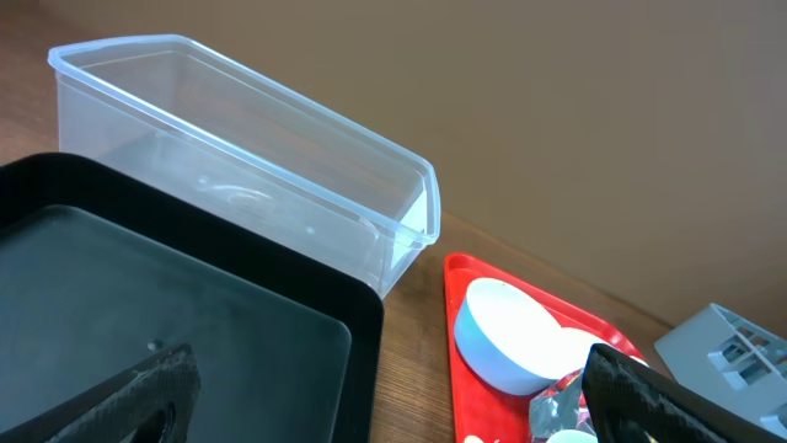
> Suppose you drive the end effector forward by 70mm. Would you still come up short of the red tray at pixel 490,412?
Yep.
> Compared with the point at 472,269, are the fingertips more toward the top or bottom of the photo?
Bottom.
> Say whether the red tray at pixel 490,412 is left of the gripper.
Nope.
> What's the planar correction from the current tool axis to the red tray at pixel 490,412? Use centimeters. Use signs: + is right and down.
(8.0, 21.7)
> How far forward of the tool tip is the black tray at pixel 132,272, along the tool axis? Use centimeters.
16.3
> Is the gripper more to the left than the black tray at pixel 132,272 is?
Nope.
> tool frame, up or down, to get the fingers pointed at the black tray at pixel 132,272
down
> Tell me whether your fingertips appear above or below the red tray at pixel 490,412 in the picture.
Above.
